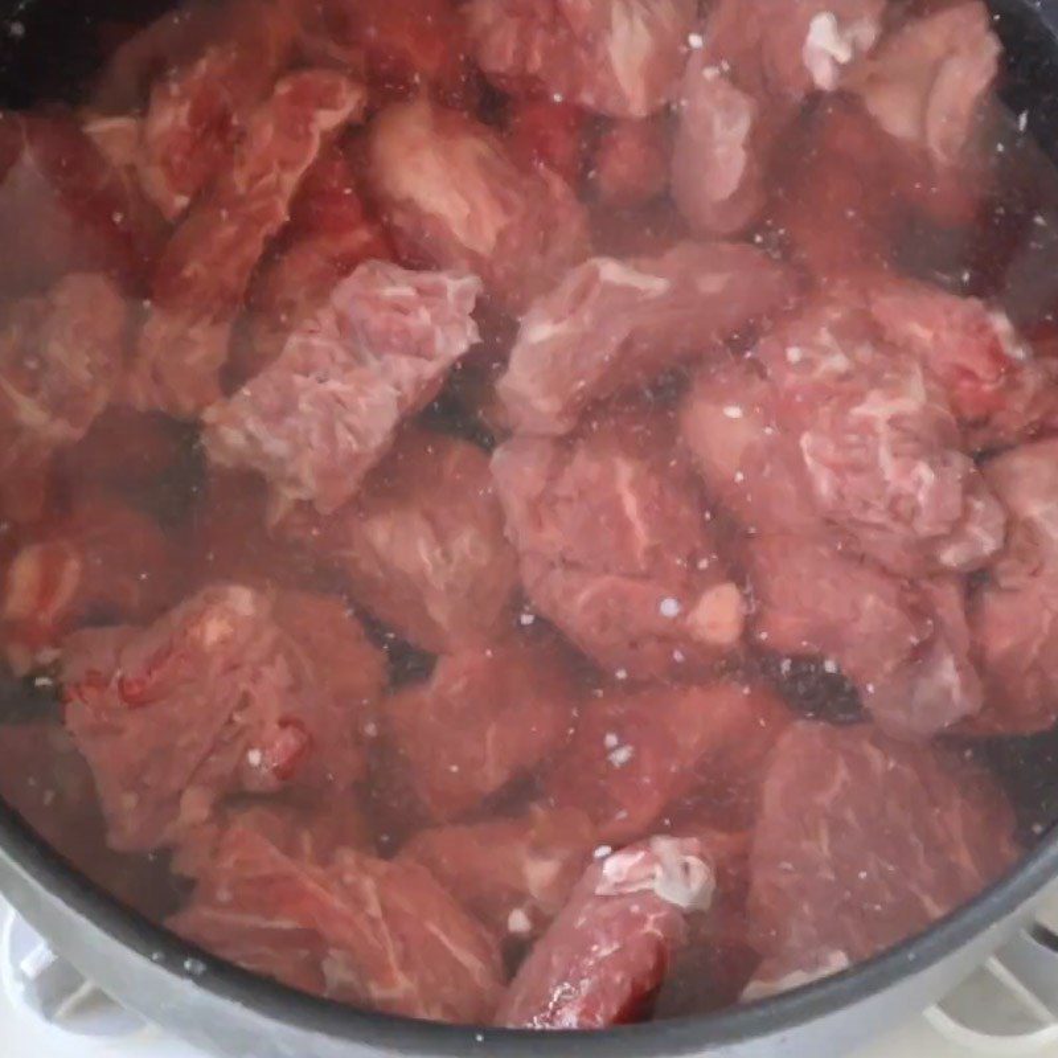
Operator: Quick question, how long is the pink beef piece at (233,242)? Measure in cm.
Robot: The span of the pink beef piece at (233,242) along its longest direction is 8.6 centimetres.
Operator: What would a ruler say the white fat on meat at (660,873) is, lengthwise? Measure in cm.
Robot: The longest side of the white fat on meat at (660,873) is approximately 2.2 centimetres.
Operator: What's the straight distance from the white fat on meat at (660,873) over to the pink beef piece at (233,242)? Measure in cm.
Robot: Straight-line distance, the white fat on meat at (660,873) to the pink beef piece at (233,242): 17.1 centimetres.
